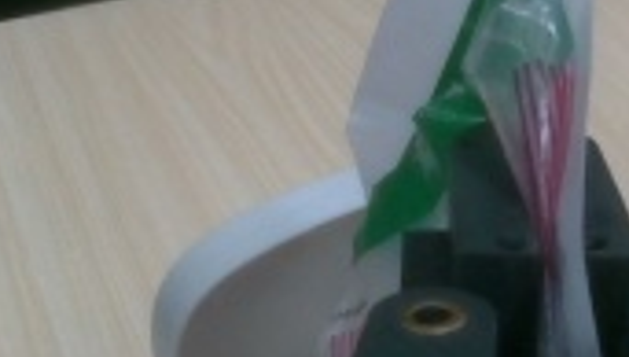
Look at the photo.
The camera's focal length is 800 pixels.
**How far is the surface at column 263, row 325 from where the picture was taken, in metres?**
0.174 m

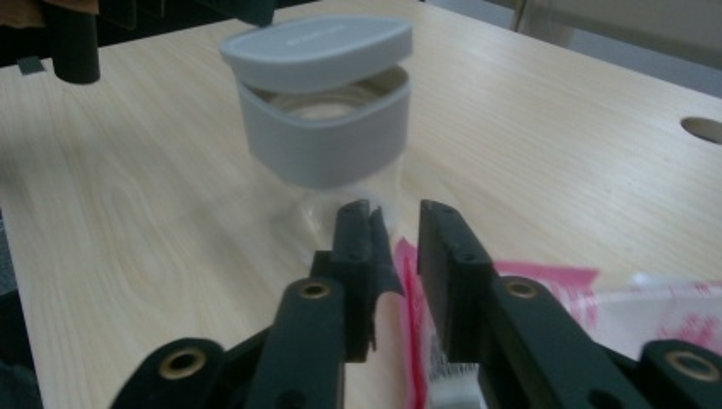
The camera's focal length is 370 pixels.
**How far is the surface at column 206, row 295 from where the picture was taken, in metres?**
0.206 m

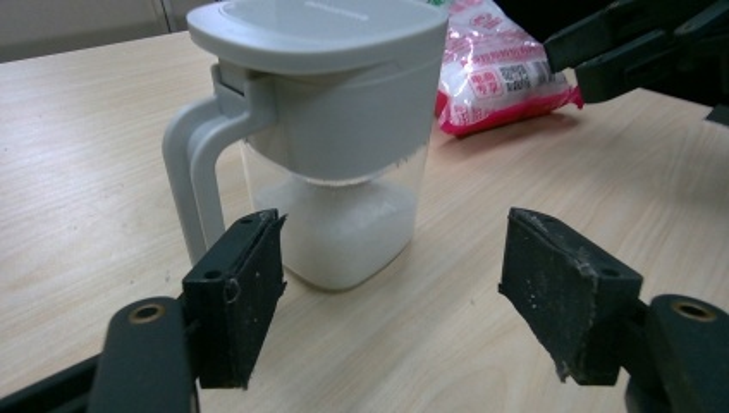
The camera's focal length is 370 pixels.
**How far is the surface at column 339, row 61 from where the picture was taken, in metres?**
0.105 m

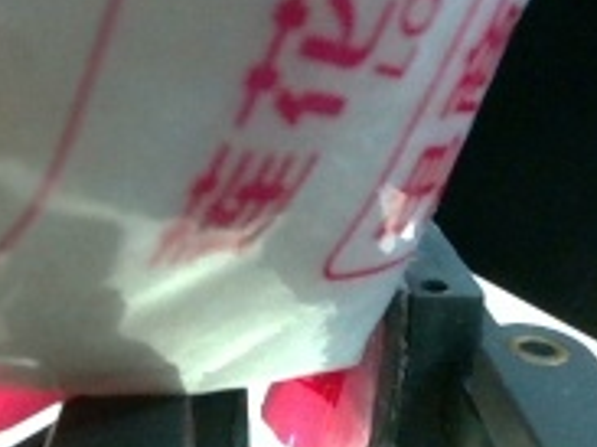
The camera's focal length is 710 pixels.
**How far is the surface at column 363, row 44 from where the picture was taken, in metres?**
0.066 m

